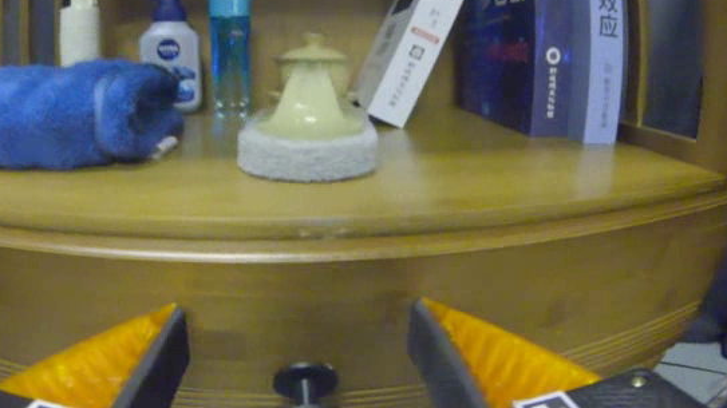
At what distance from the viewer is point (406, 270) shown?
16.1 centimetres

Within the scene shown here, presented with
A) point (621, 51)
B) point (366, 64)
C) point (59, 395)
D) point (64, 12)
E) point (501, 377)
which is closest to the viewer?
point (59, 395)

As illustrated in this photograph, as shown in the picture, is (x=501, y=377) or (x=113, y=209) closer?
(x=501, y=377)

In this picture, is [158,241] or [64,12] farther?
[64,12]

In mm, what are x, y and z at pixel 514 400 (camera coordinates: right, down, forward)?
(38, 56, 93)

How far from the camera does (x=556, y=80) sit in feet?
1.012

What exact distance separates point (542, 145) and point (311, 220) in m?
0.210

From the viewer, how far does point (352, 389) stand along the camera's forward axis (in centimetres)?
17.6

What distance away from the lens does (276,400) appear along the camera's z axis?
0.559ft

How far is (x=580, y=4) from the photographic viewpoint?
0.272 metres

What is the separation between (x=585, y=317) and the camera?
7.75 inches

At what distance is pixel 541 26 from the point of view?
0.291 meters

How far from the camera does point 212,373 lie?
16.1cm

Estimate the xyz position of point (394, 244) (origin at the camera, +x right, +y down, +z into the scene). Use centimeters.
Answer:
(1.2, 1.8, 16.6)

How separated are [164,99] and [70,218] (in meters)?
0.150

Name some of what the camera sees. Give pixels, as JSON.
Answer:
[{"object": "drawer knob", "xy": [305, 405]}]

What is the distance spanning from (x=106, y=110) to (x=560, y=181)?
242mm

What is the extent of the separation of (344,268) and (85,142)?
0.504 feet
